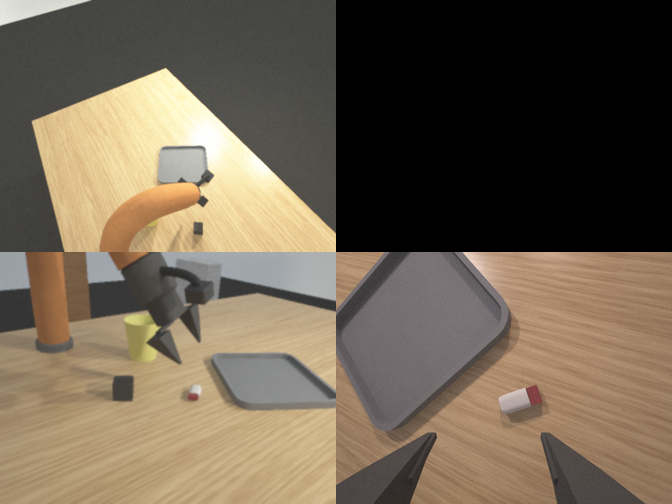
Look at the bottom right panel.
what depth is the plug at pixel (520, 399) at 0.174 m
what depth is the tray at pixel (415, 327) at 0.231 m
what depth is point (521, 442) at 0.185 m
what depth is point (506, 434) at 0.190 m
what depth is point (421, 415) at 0.221 m
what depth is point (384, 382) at 0.238 m
